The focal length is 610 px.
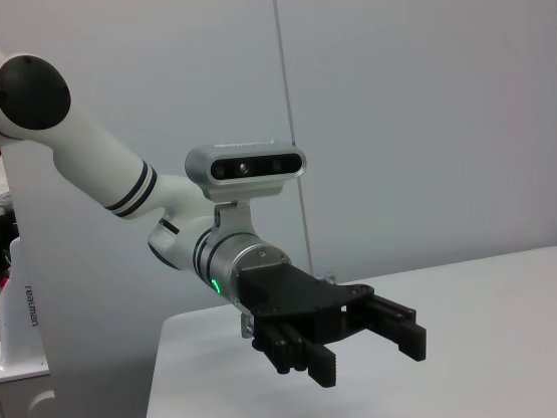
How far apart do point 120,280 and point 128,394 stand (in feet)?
0.599

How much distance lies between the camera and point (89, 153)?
1.806 ft

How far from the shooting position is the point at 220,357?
0.725 m

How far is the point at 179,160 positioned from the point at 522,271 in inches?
20.14

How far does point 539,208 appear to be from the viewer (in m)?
0.957

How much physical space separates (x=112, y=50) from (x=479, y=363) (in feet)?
2.005

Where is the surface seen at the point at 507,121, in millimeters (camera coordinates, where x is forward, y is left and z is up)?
(923, -344, 132)

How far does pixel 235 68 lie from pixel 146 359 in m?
0.455

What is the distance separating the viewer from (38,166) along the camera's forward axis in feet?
2.804

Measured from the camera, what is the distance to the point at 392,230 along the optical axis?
94.2 cm

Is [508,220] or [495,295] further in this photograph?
[508,220]

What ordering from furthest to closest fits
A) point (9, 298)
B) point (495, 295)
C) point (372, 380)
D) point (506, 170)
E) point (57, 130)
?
point (9, 298), point (506, 170), point (495, 295), point (372, 380), point (57, 130)

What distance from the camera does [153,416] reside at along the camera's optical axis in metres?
0.610

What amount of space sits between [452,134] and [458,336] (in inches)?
13.68

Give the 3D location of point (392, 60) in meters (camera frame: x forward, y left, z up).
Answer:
(0.886, -0.166, 0.215)

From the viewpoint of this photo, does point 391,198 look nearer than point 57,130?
No

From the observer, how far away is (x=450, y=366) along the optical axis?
62.7cm

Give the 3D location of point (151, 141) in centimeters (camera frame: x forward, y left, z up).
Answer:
(87.4, 18.4, 9.8)

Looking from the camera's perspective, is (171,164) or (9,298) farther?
(9,298)

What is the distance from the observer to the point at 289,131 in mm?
890

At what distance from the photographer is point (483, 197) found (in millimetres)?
945

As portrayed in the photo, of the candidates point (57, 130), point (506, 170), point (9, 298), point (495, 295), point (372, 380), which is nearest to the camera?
point (57, 130)

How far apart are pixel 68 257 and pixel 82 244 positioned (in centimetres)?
2.8
